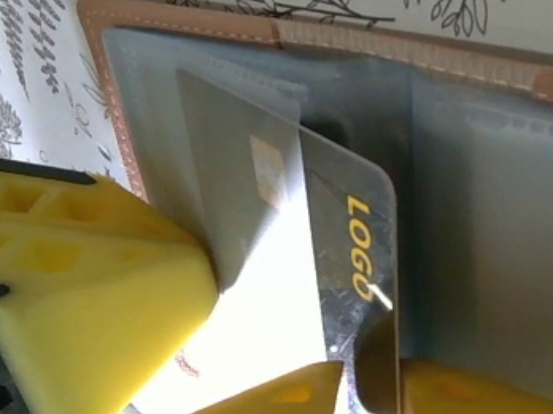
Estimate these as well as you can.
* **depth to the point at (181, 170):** 13.5 centimetres
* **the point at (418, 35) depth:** 7.9 centimetres
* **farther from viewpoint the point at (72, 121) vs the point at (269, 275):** the point at (72, 121)
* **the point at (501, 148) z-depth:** 7.7 centimetres
